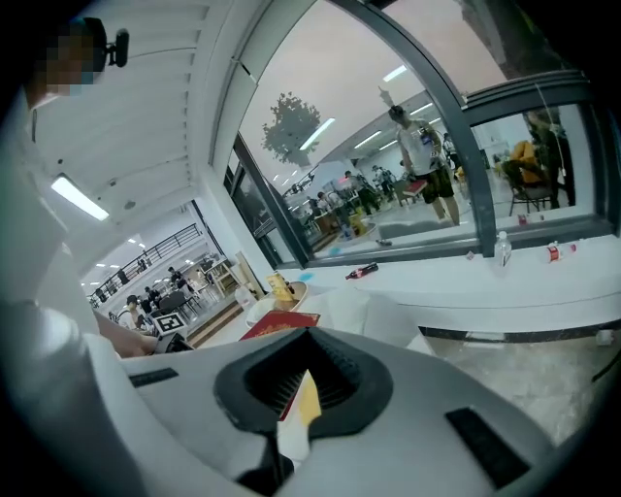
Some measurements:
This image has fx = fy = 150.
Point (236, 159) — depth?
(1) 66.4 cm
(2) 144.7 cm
2
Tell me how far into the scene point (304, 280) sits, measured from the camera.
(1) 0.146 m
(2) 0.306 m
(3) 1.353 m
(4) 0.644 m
3
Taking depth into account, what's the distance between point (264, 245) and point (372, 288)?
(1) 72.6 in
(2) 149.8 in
1
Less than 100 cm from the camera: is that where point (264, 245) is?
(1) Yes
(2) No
2
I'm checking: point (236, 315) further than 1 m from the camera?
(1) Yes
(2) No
1
